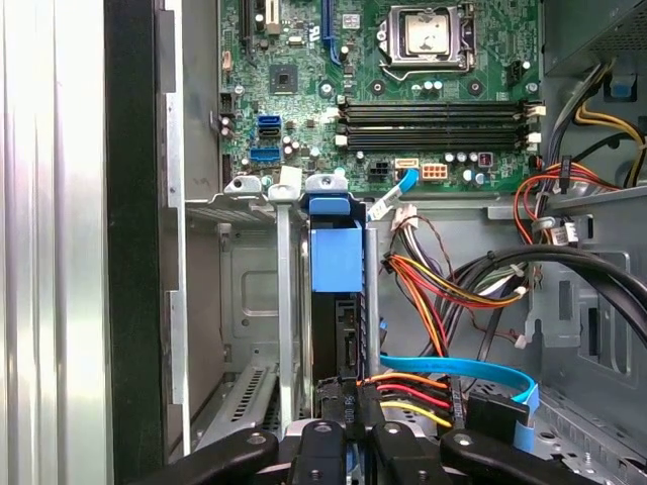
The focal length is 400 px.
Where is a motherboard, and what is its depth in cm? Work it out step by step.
Location: (374, 90)
Endpoints: (220, 97), (539, 97)
Span in pixels = 539 − 220 = 319 px
Real span ≈ 24.6 cm
Distance = focal length × real span / span in pixels = 400 × 24.6 / 319 = 30.8 cm
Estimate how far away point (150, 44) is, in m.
0.150
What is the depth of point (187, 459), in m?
0.096
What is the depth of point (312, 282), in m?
0.165
